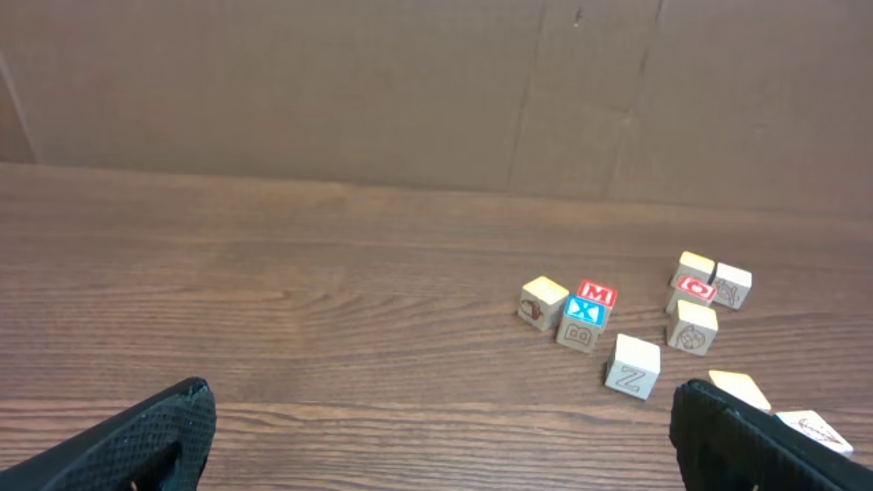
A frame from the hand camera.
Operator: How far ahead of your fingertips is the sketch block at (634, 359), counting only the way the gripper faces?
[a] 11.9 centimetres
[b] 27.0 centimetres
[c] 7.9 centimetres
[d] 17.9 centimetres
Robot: d
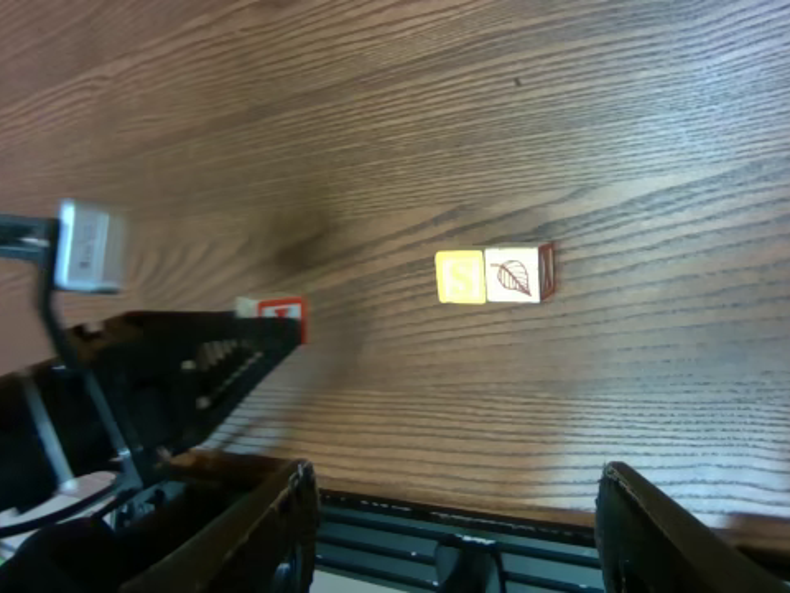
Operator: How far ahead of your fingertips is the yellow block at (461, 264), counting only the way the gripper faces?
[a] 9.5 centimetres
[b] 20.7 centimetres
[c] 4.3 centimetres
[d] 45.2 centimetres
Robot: b
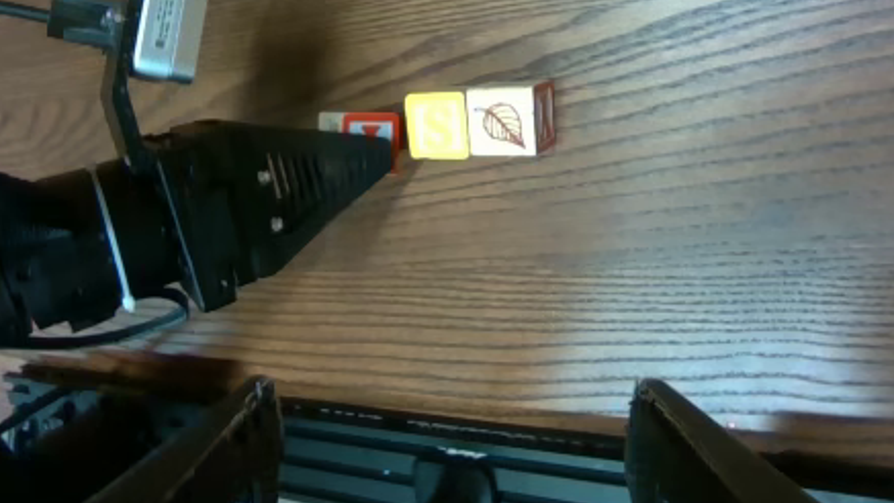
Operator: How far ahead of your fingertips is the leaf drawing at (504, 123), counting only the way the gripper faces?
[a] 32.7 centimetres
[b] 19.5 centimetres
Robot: b
